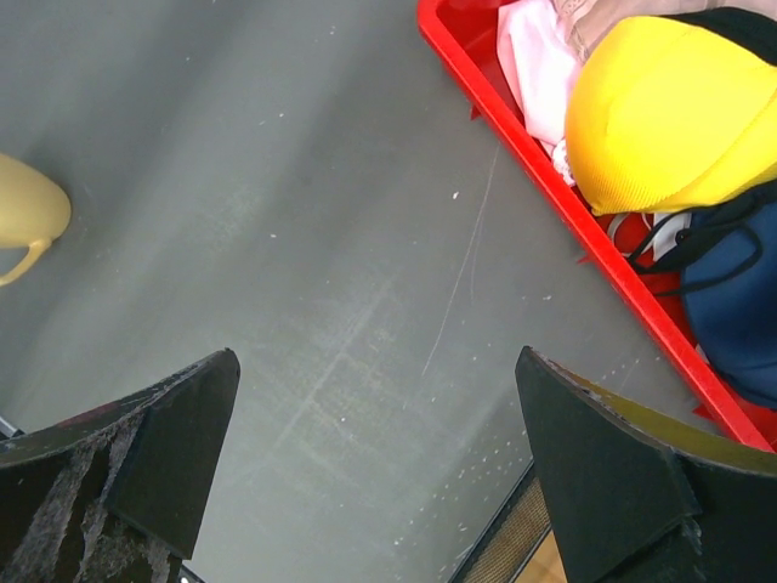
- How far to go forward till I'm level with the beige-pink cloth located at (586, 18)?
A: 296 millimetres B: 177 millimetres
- A: 296 millimetres
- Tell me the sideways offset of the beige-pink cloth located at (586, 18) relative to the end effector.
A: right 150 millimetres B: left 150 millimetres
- A: right 150 millimetres
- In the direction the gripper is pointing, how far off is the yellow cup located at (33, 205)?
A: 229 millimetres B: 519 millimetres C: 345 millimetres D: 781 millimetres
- A: 229 millimetres
